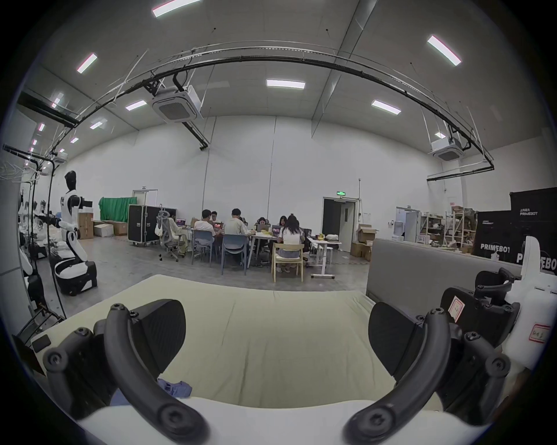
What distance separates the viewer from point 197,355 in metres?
0.504

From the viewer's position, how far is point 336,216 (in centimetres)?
705.0

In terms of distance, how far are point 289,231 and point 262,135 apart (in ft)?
16.010

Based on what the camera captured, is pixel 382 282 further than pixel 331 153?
No

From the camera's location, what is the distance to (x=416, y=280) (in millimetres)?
723

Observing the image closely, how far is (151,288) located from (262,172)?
5.654 meters

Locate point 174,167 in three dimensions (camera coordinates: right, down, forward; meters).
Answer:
(-4.493, -2.423, 5.907)

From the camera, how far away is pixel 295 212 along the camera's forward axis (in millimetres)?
6138

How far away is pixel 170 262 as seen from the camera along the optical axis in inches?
126.12

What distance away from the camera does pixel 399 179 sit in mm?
6351

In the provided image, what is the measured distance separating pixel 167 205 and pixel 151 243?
1928 millimetres

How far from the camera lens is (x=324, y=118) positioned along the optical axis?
19.412 ft

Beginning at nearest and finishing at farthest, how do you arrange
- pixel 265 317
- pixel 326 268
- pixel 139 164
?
1. pixel 265 317
2. pixel 326 268
3. pixel 139 164

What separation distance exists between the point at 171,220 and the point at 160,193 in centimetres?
387.9

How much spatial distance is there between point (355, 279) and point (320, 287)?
0.976 meters

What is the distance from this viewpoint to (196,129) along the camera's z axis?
14.976 ft

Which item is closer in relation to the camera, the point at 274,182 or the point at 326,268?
the point at 326,268

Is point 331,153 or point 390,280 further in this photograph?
point 331,153

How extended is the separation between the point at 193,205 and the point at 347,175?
248.25 inches

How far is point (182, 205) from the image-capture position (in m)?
5.954

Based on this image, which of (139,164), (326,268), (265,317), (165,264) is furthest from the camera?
(139,164)

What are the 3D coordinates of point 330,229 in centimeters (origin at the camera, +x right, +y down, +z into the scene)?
(226.9, 26.5, 705.4)

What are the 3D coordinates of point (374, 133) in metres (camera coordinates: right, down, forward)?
(4.530, -4.248, 6.236)
